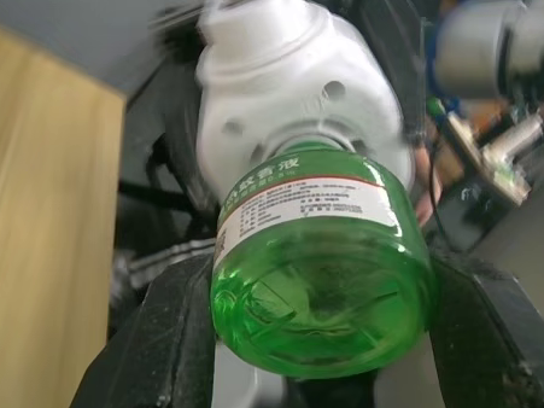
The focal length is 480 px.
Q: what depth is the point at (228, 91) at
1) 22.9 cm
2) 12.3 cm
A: 2) 12.3 cm
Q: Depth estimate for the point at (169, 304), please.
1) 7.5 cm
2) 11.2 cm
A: 1) 7.5 cm
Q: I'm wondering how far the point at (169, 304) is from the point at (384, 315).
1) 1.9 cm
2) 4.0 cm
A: 2) 4.0 cm
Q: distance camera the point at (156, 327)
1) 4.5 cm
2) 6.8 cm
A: 2) 6.8 cm
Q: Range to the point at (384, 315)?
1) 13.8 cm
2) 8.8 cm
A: 2) 8.8 cm
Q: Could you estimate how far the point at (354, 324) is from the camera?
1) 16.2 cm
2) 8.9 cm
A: 2) 8.9 cm
